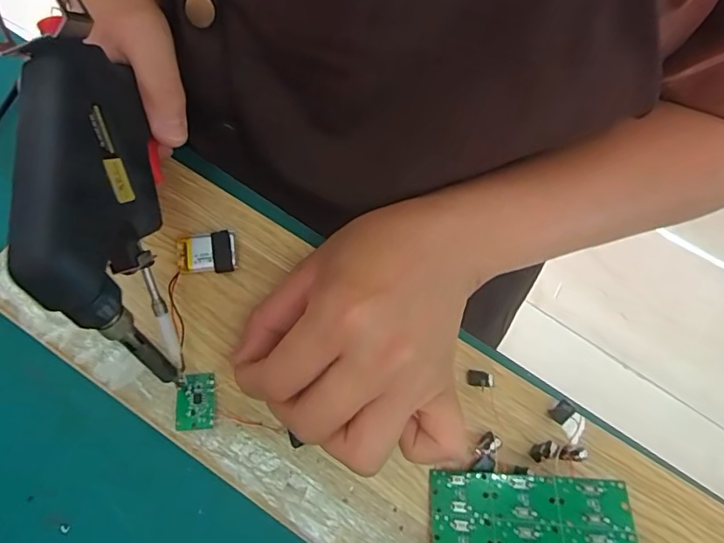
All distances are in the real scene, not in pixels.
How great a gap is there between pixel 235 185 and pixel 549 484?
0.211 metres

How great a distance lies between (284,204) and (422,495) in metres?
0.167

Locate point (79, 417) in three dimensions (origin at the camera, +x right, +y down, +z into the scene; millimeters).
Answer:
(-148, 76, 243)

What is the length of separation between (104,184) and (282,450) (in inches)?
5.83

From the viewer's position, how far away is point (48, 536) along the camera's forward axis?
22.0 centimetres

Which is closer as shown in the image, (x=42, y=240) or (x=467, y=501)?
(x=42, y=240)

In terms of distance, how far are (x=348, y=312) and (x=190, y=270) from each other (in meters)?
0.103

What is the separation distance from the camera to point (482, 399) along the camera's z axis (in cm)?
25.1

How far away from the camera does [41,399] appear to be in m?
0.240

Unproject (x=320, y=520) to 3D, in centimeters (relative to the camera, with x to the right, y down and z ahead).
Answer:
(-2.1, 11.3, 23.3)

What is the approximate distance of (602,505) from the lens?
22.1 centimetres

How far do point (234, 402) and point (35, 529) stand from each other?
0.107m

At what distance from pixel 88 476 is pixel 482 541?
0.185 meters

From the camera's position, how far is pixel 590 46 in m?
0.193

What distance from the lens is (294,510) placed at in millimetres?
232

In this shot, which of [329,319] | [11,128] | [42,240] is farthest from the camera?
[11,128]

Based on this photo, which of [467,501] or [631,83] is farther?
[467,501]

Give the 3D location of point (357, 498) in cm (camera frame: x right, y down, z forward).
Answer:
(-0.4, 10.4, 23.9)

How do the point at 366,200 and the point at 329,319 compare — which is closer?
the point at 329,319

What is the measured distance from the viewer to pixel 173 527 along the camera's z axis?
234 millimetres

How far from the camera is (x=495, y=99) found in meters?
0.215

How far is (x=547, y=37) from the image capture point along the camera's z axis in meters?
0.193

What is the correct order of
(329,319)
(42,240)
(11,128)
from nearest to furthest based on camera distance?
(42,240) < (329,319) < (11,128)
